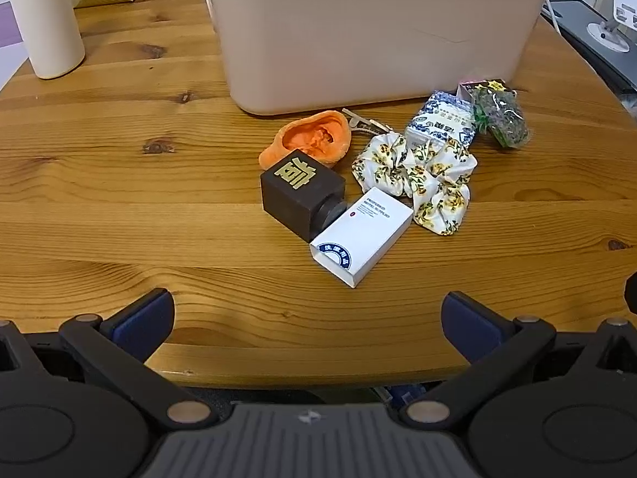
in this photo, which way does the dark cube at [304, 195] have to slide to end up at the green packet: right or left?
right
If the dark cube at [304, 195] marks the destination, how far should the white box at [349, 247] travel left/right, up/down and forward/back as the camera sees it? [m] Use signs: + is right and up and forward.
-0.025, 0.028, 0.002
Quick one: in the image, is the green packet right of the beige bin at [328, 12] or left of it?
right
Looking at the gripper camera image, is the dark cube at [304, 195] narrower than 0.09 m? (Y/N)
Y
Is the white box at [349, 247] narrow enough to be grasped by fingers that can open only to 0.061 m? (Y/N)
Y
